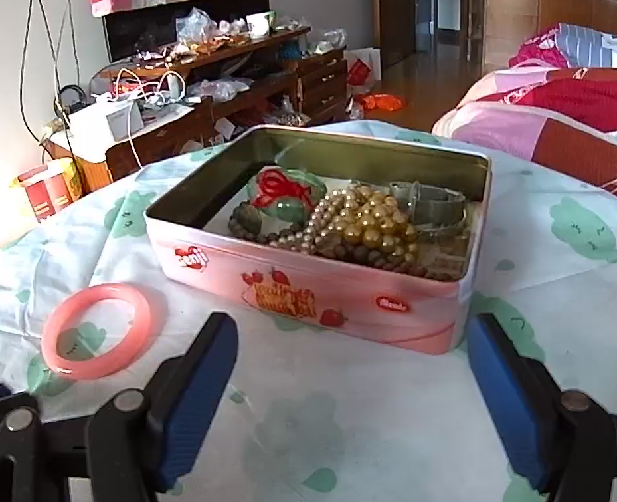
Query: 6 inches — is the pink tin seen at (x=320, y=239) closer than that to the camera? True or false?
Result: False.
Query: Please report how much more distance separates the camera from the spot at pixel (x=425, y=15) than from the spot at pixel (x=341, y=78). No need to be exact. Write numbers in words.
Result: Fifty-eight inches.
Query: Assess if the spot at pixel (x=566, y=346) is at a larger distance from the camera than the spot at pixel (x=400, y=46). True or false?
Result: False.
